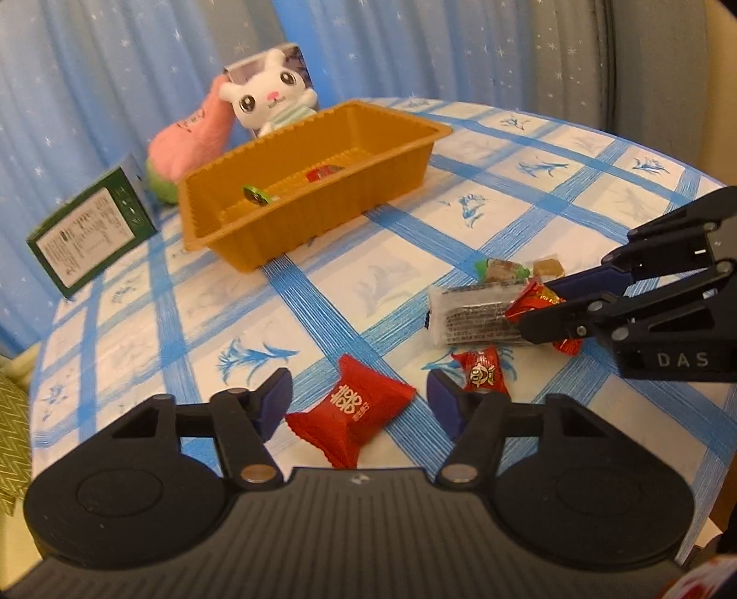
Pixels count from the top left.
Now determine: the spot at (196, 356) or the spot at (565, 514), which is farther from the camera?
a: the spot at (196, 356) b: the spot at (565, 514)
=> a
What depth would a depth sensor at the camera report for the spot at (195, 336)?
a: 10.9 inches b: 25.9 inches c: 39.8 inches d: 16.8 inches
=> a
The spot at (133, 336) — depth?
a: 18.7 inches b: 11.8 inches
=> b
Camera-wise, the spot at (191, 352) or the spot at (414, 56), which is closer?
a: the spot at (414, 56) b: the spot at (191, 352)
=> b
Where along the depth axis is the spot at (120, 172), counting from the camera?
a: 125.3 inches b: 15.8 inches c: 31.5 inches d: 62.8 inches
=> b
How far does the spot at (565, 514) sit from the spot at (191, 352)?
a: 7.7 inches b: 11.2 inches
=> b
